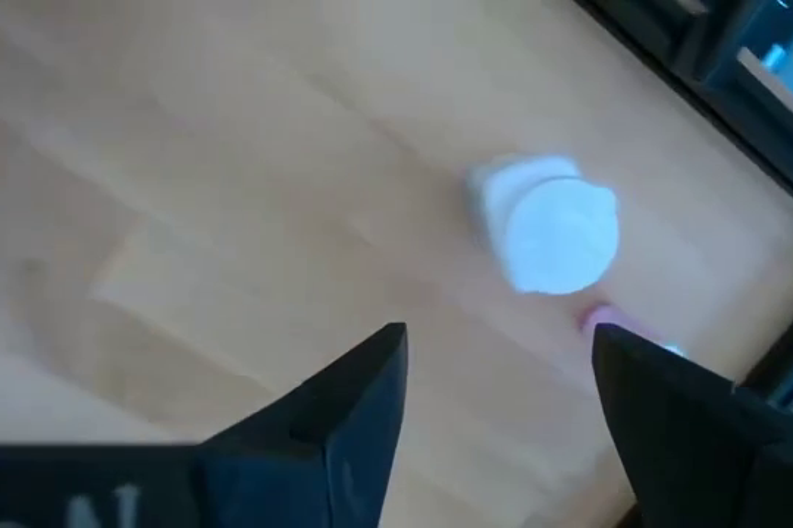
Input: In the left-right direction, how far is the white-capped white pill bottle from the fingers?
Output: right 2.1cm
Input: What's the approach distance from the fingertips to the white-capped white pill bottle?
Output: approx. 5.4cm
